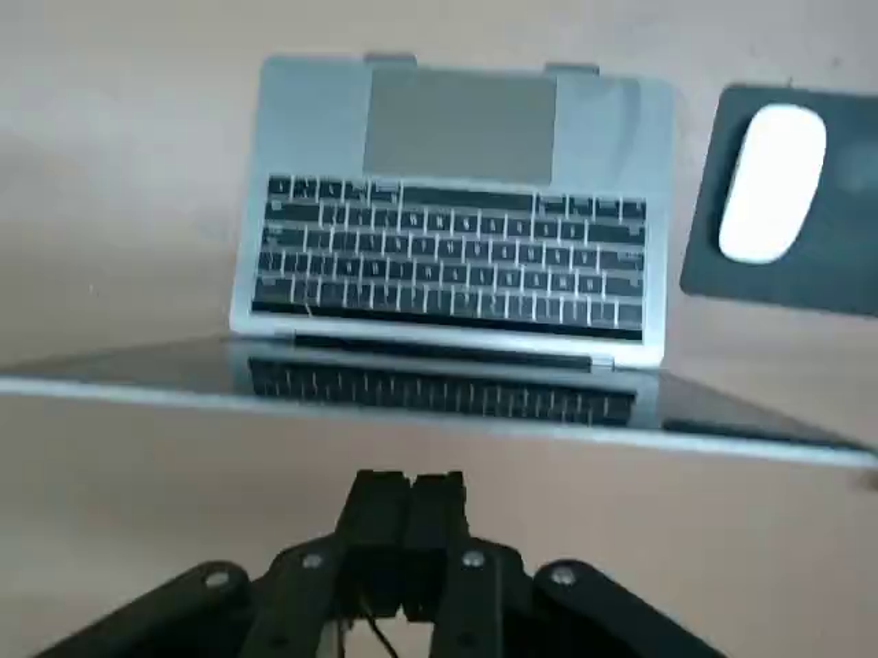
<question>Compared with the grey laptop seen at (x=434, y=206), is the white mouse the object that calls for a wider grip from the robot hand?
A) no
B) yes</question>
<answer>A</answer>
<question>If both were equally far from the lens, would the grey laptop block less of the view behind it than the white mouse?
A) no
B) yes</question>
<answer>A</answer>
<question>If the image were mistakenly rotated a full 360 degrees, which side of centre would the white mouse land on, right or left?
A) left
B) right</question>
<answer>B</answer>
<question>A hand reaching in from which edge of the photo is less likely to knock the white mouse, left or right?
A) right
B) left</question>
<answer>B</answer>
